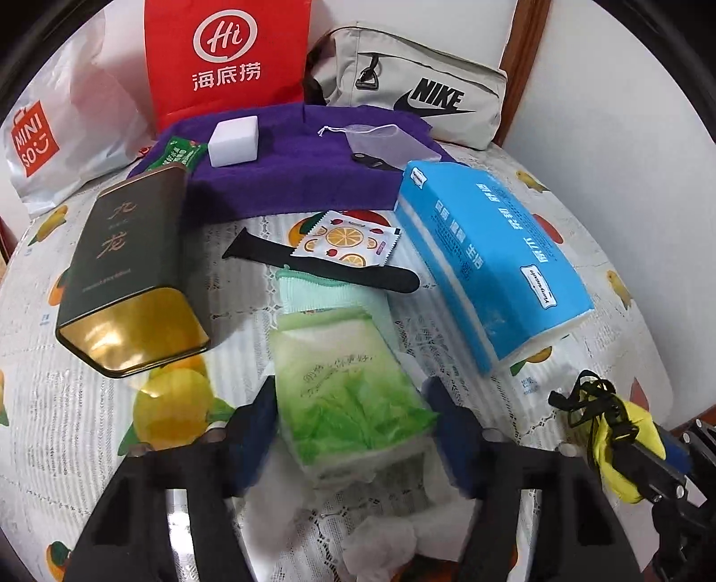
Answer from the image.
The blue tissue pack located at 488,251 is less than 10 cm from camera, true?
no
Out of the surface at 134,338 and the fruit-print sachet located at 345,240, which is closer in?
surface at 134,338
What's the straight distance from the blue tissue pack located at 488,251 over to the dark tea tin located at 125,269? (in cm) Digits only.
18.2
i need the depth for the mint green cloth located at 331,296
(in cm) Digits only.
17.1
